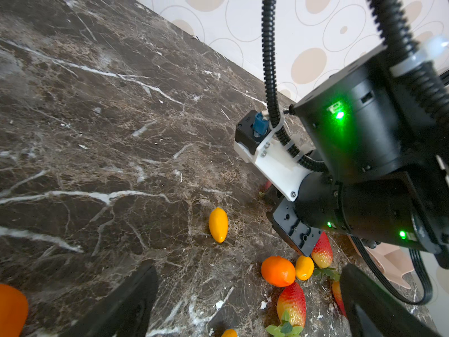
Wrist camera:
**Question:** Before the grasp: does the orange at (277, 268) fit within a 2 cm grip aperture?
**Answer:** No.

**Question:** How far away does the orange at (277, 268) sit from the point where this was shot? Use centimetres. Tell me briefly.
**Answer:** About 23.6 cm from the camera.

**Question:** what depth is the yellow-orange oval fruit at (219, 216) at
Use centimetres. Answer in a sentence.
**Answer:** Its depth is about 23.2 cm.

